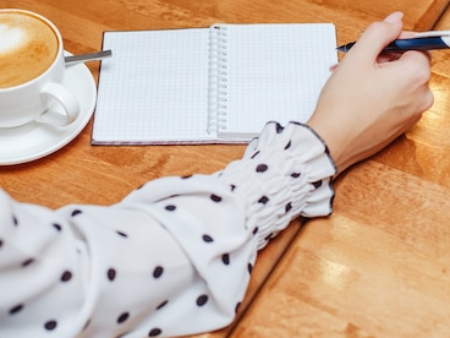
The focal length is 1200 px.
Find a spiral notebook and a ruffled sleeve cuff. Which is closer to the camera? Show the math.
Spiral notebook: at (209, 82), depth ≈ 103.1 cm
Ruffled sleeve cuff: at (286, 178), depth ≈ 91.9 cm
Compare the depths: 91.9 < 103.1
Closer to the camera: ruffled sleeve cuff
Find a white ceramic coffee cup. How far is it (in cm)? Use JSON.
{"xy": [15, 97], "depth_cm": 96.4}
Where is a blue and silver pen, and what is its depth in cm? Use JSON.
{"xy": [423, 42], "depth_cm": 97.1}
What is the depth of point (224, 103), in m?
1.008
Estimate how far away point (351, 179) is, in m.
0.959
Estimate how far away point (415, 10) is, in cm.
107.3
